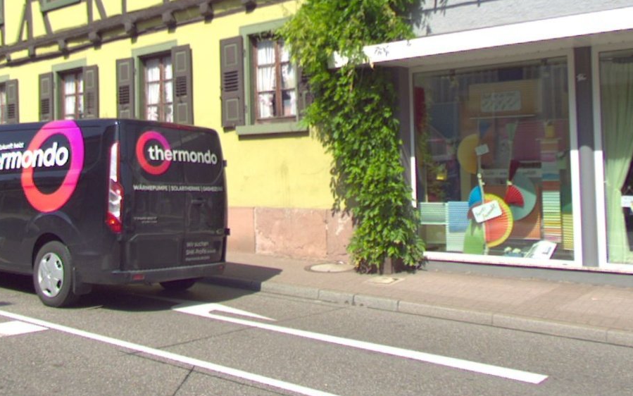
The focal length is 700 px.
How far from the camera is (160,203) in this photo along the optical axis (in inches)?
255

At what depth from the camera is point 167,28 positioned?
11.9 m

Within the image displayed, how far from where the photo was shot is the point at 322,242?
1019 cm

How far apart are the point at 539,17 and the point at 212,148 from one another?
4042 millimetres

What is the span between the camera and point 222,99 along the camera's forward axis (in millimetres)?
11143

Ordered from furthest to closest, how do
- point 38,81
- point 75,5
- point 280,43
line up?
point 38,81, point 75,5, point 280,43

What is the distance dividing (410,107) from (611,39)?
243cm

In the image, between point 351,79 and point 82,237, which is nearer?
point 82,237

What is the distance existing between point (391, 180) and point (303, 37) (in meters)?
2.11

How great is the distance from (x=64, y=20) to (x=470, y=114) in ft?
27.1

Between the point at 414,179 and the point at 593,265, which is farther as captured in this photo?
the point at 414,179

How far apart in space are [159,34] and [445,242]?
6.02 metres

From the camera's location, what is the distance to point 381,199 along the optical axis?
29.2ft

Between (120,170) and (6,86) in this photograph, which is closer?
(120,170)

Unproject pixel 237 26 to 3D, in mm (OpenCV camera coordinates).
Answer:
(-1250, -2630, 10864)

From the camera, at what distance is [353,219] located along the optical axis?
986 cm

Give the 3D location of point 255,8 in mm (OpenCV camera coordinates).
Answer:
(-936, -2826, 10613)

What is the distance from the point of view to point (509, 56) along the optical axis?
28.4 ft

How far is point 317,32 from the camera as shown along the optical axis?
8.49 meters

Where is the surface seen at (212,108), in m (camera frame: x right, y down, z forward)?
(-1.71, -1.40, 11.30)

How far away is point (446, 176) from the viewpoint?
9690 millimetres

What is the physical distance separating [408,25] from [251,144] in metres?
2.43

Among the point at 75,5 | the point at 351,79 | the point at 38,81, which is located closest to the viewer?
the point at 351,79
